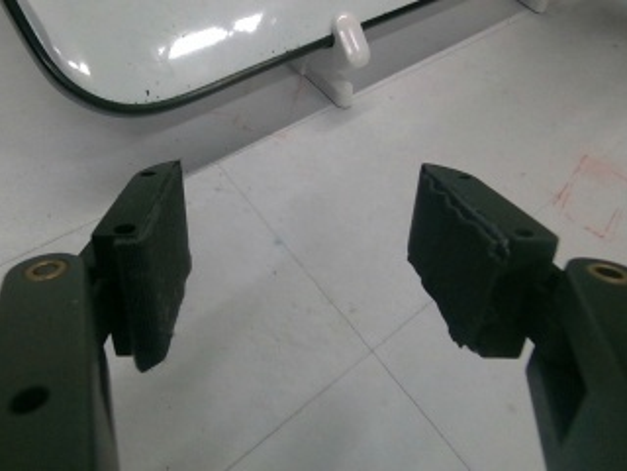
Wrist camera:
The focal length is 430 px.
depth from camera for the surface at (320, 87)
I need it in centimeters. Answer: Around 20.3 cm.
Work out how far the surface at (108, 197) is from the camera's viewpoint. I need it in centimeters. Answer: Approximately 15.3 cm.
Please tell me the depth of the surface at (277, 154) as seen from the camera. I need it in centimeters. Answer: I'd say 17.9 cm.
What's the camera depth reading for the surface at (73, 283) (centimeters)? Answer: Maybe 6.8 cm.
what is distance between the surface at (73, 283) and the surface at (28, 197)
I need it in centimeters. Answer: 10.4 cm or so.
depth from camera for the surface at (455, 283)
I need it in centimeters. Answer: 9.4 cm.
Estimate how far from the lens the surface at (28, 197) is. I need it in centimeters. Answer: Approximately 14.6 cm.
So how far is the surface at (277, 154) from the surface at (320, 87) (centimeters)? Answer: Around 4.7 cm.
